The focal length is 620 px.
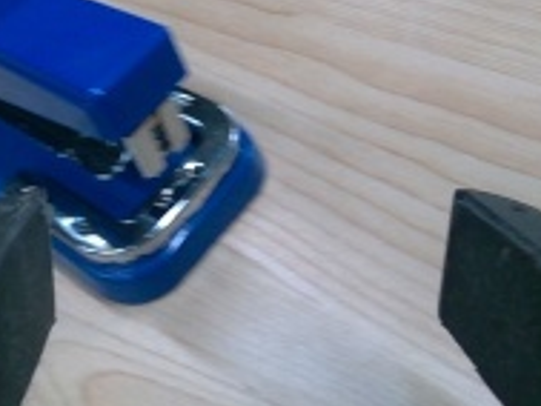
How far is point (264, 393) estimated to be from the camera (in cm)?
13.4

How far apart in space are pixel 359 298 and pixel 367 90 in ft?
0.218

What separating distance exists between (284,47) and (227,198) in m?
0.066

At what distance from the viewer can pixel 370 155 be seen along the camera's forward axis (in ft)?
0.551

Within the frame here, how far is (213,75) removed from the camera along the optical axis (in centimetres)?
19.4

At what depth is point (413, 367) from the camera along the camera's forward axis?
0.437 ft

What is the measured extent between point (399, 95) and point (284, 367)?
85 mm

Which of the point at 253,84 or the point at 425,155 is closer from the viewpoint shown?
the point at 425,155

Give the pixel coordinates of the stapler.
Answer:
(64,130)

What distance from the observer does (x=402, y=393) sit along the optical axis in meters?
0.130

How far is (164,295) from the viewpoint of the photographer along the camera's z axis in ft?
0.493

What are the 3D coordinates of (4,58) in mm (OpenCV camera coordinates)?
(-56, -31, 126)

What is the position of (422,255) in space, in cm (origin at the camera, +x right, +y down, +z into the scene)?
(3.4, 1.2, 14.8)

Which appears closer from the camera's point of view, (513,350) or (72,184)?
(513,350)

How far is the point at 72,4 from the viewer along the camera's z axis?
130 millimetres

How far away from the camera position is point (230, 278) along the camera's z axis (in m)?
0.151

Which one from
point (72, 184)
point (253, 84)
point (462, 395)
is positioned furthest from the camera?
point (253, 84)
